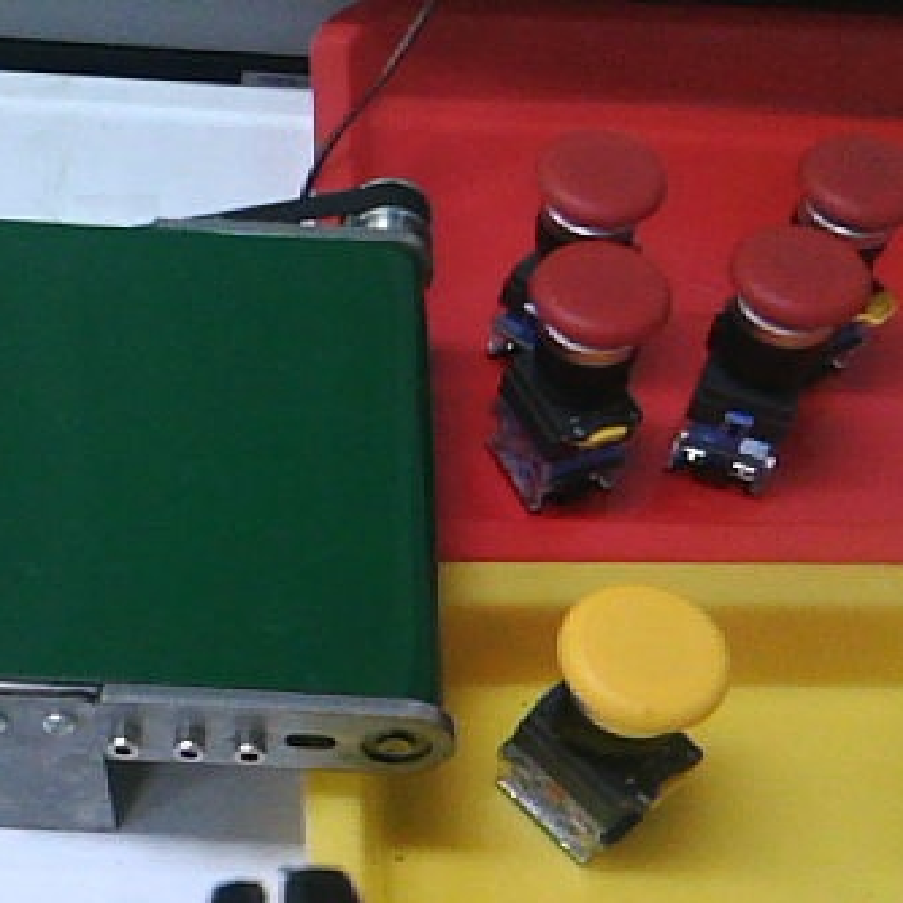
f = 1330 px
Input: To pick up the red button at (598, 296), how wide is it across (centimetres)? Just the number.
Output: 3.6
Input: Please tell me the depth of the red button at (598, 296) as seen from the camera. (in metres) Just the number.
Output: 0.356
